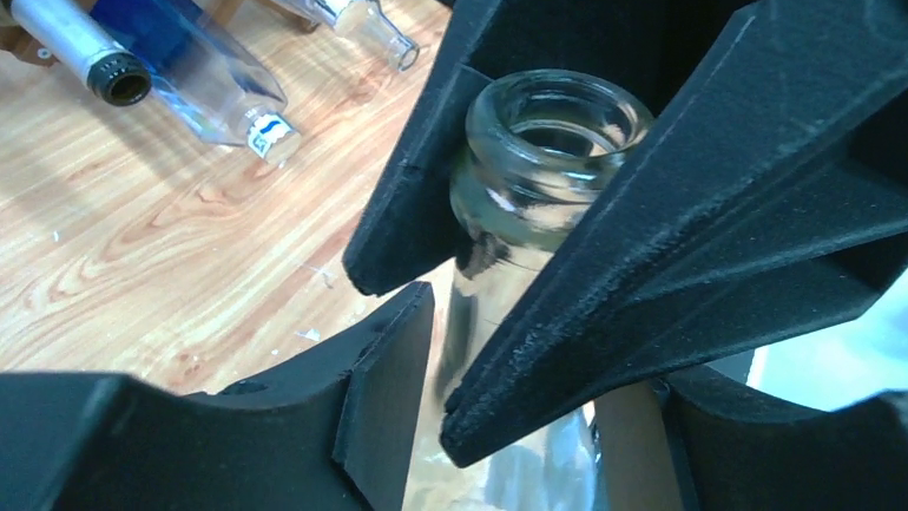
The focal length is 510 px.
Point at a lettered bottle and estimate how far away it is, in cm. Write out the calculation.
Position in the image: (217, 86)
Opposite edges: (164, 101), (230, 35)
Size in the image = sqrt((230 - 164)^2 + (101 - 35)^2) = 93 px
True size: about 6.9 cm
Distance = focal length * true size / size in the image = 510 * 6.9 / 93 = 37.8 cm
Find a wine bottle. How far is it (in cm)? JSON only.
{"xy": [39, 6], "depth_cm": 26.4}
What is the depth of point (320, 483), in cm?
6.5
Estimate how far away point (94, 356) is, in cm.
33.5
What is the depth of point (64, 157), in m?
0.39
